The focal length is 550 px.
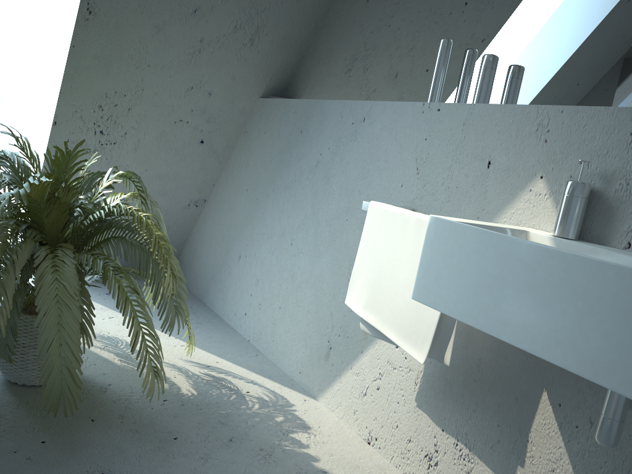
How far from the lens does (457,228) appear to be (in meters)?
1.19

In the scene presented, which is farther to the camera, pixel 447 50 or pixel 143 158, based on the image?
pixel 143 158

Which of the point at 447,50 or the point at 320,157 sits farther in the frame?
the point at 320,157

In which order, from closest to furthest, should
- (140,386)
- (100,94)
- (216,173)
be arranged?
(140,386) → (100,94) → (216,173)

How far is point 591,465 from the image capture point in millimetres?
1311

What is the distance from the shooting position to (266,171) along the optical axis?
2772 millimetres

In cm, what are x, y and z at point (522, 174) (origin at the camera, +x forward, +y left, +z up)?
(153, -58, 18)

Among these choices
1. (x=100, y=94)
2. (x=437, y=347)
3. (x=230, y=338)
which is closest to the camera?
(x=437, y=347)

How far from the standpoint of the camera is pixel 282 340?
2.52m

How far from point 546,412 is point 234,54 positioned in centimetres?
207

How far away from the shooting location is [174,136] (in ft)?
9.55

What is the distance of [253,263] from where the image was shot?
2814 mm

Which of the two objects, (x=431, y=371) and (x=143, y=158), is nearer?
(x=431, y=371)

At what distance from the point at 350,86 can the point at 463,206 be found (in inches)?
38.7

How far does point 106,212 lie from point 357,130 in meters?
0.99

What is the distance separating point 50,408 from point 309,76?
187cm

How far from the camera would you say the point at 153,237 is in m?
1.80

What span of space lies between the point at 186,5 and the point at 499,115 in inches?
59.1

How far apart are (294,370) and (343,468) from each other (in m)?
0.68

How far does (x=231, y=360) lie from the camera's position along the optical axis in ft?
8.21

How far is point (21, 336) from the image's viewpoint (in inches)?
73.5

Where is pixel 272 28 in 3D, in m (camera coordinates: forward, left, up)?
(2.61, 0.21, 1.00)

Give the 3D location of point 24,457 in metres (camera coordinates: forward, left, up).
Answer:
(1.55, 0.82, -0.62)
